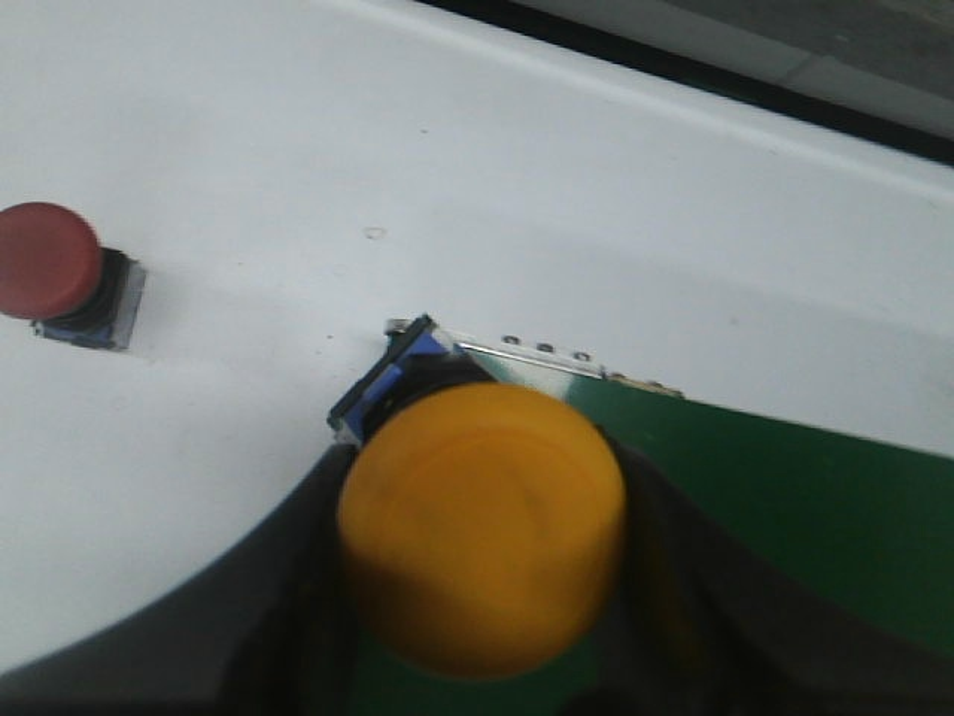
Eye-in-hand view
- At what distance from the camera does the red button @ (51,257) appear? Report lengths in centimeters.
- 23.1 centimeters
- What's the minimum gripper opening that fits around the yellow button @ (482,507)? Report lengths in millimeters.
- 36 millimeters
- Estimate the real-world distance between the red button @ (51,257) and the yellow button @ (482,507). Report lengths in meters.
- 0.197 meters
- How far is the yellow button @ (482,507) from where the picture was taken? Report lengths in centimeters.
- 9.3 centimeters
